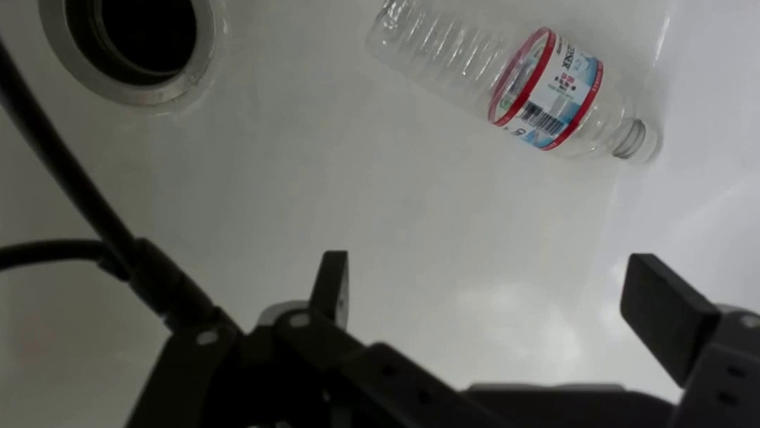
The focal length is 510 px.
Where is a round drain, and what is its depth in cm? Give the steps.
Location: (125, 8)
Opposite edges: (46, 32), (213, 32)
Size in pixels = 213 - 46 = 167 px
Real size ≈ 11.3 cm
Distance from the camera = focal length × real size / size in pixels = 510 × 11.3 / 167 = 34.5 cm
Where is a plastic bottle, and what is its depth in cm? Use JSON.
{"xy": [486, 59], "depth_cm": 35.7}
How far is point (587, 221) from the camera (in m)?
0.399
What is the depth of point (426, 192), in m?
0.392
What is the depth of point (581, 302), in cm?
42.2
